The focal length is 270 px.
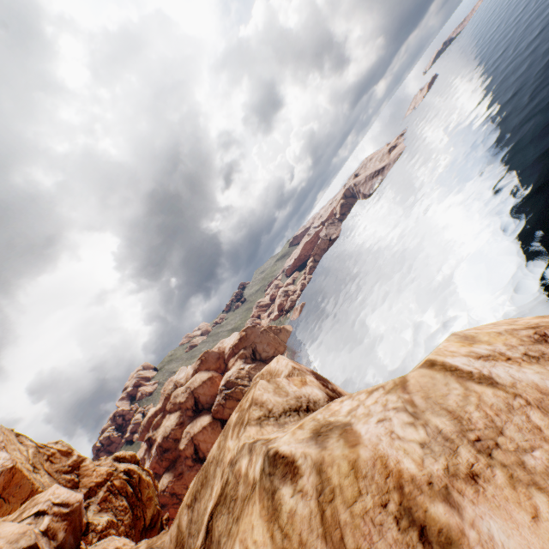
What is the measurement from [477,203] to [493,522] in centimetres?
6776

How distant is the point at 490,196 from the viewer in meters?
52.1

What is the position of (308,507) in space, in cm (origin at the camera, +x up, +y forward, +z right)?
(-142, 168, 21)

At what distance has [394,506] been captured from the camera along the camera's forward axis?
1.38 metres

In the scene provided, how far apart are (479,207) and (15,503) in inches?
3096

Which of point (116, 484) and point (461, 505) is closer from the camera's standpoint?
point (461, 505)

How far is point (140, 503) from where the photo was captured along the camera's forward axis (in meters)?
39.1

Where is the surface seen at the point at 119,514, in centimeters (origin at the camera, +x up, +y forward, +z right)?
(-3071, 3516, -1983)

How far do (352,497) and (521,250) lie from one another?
50163mm

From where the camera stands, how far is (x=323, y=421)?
2.29m

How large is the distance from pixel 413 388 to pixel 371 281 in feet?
263

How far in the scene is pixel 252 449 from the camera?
2.63 metres

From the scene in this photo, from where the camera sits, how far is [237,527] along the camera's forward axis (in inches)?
83.0

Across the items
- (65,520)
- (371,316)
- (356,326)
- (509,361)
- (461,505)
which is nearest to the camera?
(461,505)

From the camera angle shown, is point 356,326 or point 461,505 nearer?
point 461,505

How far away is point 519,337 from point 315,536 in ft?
6.85

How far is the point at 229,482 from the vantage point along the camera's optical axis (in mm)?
2801

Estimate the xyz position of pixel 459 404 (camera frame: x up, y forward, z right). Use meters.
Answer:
(-0.83, 1.76, 1.18)

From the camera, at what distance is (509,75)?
254 ft

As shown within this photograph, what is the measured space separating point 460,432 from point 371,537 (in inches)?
29.5

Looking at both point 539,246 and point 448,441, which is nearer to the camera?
point 448,441

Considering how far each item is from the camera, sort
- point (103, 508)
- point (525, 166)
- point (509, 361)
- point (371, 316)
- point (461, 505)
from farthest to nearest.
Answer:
point (371, 316)
point (525, 166)
point (103, 508)
point (509, 361)
point (461, 505)

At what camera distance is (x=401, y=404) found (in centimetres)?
185
